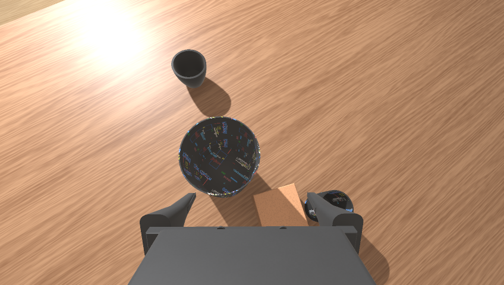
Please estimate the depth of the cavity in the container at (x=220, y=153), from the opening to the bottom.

11.1 centimeters.

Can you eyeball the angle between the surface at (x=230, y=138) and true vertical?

1 degree.

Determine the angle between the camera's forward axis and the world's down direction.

17 degrees.

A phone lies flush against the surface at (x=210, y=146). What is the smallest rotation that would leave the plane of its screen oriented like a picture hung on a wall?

2 degrees.

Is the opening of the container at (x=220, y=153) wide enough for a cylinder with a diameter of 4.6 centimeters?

Yes.

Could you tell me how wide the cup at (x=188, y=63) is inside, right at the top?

4.4 centimeters.

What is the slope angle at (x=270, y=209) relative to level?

0 degrees.

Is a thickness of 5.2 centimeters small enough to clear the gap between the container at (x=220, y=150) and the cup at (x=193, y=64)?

Yes.

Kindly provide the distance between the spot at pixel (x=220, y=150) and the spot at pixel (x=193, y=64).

14.4 centimeters.

